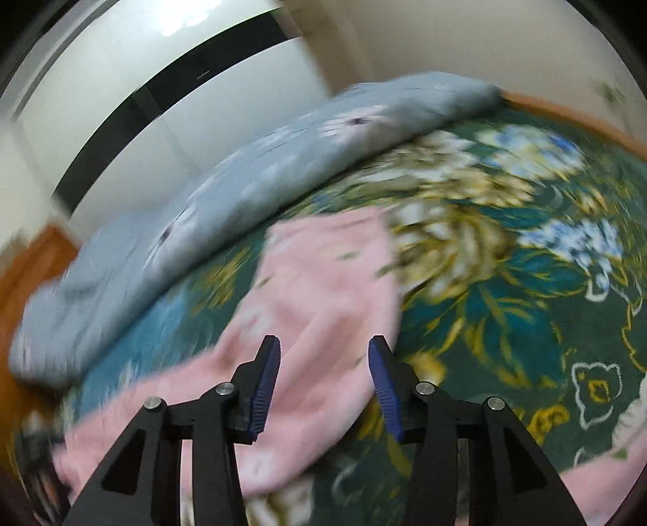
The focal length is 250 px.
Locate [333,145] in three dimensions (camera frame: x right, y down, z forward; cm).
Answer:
(1.9, -22.6, 37.8)

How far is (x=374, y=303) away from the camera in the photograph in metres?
0.19

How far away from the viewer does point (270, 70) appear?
1115 millimetres

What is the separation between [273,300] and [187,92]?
1.62 meters

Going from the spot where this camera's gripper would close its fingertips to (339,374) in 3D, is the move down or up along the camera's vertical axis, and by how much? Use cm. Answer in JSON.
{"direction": "down", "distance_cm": 2.9}

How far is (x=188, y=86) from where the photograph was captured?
101.4 centimetres

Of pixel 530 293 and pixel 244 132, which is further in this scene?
pixel 244 132

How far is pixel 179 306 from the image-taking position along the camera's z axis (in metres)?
0.38

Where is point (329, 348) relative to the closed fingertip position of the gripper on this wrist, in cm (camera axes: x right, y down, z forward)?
(0.4, 1.4, 4.6)

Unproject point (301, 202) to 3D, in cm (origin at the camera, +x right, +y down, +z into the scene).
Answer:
(-3.4, -12.7, 39.7)

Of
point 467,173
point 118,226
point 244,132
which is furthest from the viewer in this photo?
point 244,132

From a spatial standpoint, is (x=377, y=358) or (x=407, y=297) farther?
(x=407, y=297)

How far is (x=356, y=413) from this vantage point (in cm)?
14.2

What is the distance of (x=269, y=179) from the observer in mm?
395

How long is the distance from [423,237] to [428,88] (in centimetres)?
38.9

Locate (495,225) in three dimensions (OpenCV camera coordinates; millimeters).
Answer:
(168, -51, 193)

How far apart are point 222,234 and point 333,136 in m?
0.26

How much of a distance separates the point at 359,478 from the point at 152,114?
184.2 centimetres

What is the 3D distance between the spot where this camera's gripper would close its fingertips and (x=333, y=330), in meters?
0.05

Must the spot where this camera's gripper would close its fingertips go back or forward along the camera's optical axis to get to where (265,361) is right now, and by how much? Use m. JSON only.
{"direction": "back", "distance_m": 0.034}

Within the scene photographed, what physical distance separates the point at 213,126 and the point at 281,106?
1.475 ft

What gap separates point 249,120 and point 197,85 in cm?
44.7

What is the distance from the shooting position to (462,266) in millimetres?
186

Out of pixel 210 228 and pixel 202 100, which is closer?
pixel 210 228

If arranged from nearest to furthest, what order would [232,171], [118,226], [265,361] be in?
[265,361]
[232,171]
[118,226]

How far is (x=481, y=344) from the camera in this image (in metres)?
0.14

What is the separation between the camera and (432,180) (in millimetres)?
285
